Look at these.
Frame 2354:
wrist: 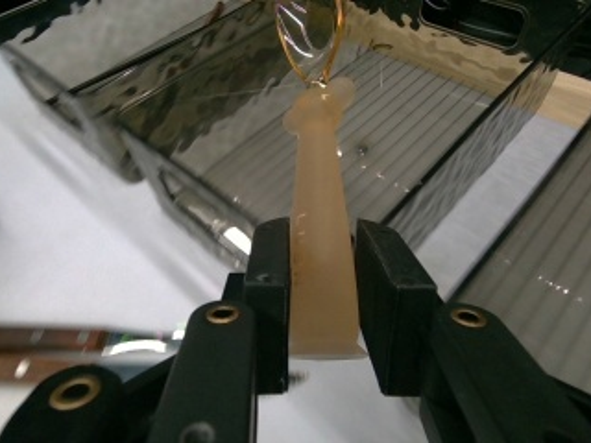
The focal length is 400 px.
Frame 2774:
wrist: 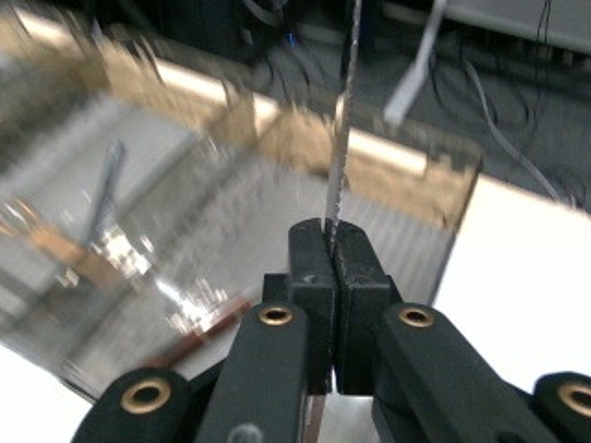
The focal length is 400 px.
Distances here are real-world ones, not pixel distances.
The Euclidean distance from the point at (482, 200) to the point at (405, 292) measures 12.6cm.
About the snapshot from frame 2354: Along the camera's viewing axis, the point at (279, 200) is 26.8cm out.
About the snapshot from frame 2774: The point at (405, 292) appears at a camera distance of 30.4cm.
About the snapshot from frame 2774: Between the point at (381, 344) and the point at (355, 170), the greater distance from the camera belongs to the point at (355, 170).
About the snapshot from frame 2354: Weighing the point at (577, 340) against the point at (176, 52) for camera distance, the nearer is the point at (577, 340).
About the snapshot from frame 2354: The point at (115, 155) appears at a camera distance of 26.7cm.
